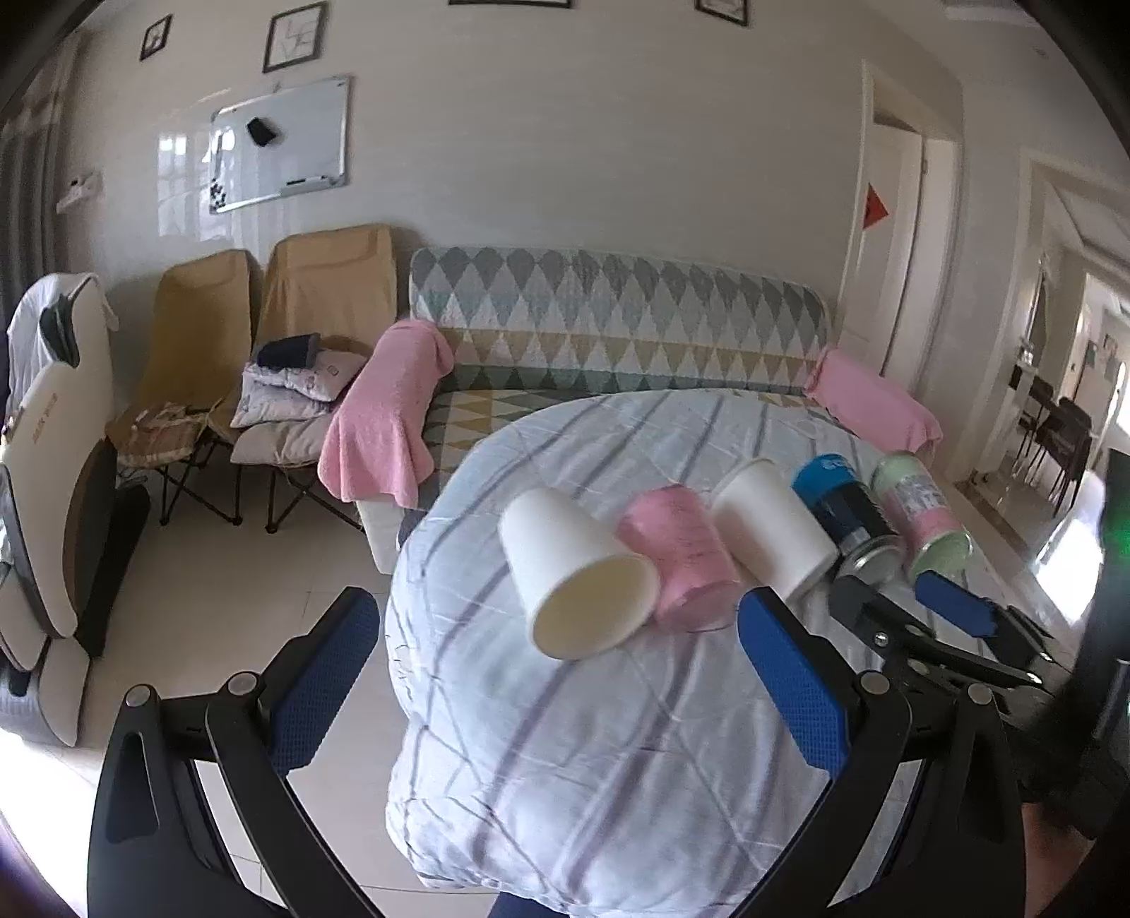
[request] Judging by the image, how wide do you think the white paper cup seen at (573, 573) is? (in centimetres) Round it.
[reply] 6 cm
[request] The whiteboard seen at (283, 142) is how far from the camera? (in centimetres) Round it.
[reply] 95 cm
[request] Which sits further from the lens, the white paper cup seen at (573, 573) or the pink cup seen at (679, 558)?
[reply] the pink cup
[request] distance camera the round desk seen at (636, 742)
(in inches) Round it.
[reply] 7 in
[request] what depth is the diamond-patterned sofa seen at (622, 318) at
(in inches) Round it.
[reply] 52 in
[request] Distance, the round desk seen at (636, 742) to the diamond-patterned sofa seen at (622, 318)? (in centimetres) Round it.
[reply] 129 cm
